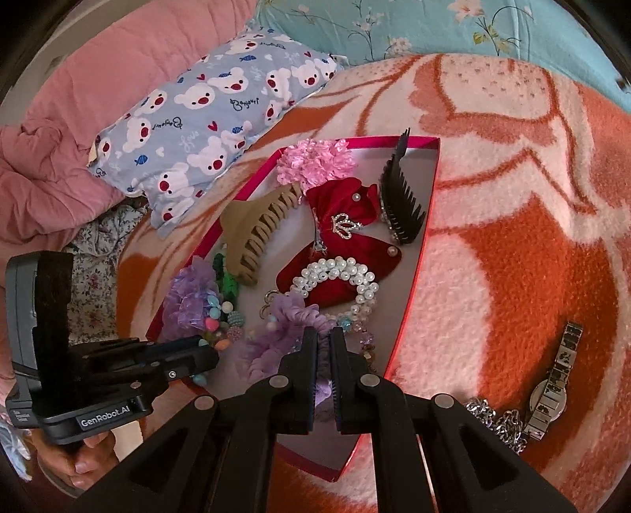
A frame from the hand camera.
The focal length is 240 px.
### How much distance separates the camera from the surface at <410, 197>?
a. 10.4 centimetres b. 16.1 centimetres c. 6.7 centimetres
b. 16.1 centimetres

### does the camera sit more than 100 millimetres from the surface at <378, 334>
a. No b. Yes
b. Yes

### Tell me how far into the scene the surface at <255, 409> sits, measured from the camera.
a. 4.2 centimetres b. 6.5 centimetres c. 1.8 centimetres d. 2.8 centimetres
b. 6.5 centimetres

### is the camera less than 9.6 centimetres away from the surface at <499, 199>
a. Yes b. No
b. No

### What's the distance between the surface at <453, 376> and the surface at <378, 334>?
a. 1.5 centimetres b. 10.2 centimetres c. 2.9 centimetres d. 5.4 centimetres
d. 5.4 centimetres

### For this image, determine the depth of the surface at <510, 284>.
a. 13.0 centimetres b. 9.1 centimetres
a. 13.0 centimetres

